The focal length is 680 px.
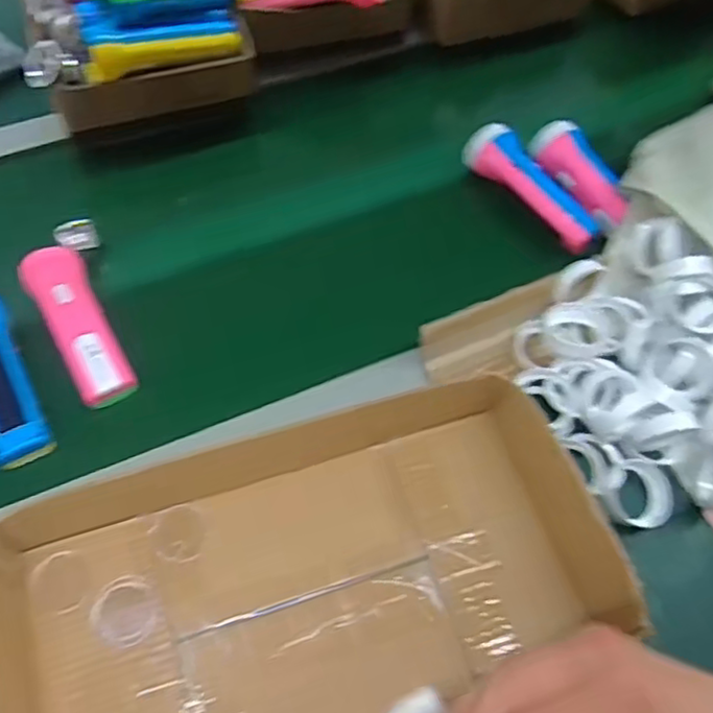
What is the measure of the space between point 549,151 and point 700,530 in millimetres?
397

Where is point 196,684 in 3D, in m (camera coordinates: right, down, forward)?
(-0.113, 0.230, 0.470)

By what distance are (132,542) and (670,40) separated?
34.85 inches

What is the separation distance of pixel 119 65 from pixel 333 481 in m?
0.476

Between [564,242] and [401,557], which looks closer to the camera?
[401,557]

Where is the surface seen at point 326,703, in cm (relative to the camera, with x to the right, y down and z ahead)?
(-2.2, 24.3, 47.5)

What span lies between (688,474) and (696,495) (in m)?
0.019

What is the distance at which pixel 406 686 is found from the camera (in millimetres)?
484

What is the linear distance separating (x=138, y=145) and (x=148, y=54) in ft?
0.458

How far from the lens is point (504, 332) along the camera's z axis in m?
0.619

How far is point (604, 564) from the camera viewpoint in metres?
0.474

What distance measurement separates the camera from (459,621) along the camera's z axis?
1.658 ft

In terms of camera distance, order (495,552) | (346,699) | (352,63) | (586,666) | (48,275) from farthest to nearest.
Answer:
(352,63) > (48,275) > (495,552) > (346,699) > (586,666)

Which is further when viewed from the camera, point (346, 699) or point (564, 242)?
point (564, 242)

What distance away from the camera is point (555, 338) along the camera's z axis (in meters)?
0.624

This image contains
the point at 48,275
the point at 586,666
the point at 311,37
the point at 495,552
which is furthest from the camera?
the point at 311,37

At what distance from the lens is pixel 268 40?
75.0 cm

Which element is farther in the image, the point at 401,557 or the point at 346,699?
the point at 401,557

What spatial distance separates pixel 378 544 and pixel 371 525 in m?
0.016

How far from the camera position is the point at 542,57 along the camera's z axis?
0.963m

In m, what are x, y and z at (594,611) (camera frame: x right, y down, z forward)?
(0.169, 0.183, 0.498)

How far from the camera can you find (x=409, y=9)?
0.812 metres

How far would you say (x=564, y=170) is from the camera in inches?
28.43
